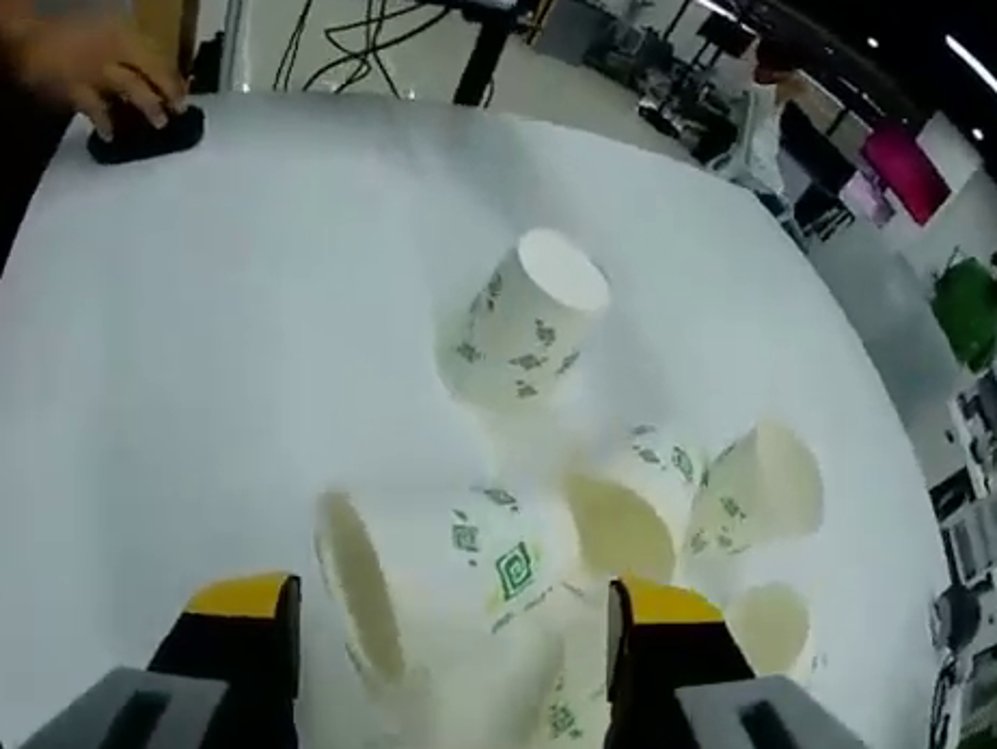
- How far should the jaws open to grab the cup at (519, 337)? (in mm)
= 56
- Please estimate the real-world length of the cup at (519, 337), taking its longest visible dimension. (in mm)
= 95
- farther from camera: the dark computer mouse or the cup at (519, 337)?
= dark computer mouse
- What's the as-the-crow-flies distance from the cup at (519, 337) to the dark computer mouse at (139, 141)? (in mm)
= 321
